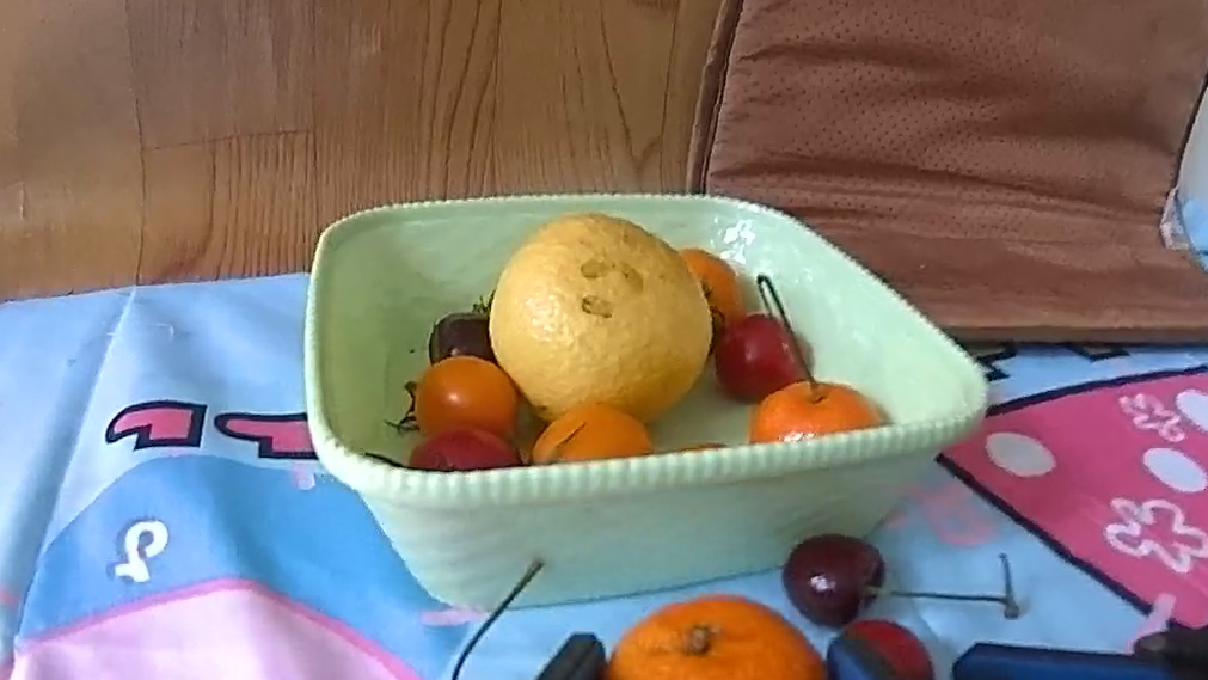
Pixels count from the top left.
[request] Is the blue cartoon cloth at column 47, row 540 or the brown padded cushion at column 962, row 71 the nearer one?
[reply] The blue cartoon cloth
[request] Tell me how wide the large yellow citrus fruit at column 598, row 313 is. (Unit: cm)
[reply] 6.5 centimeters
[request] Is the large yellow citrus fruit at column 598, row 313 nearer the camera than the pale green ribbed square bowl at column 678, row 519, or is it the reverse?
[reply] The pale green ribbed square bowl
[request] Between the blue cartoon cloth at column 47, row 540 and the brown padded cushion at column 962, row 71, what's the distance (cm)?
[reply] 48.4 centimeters
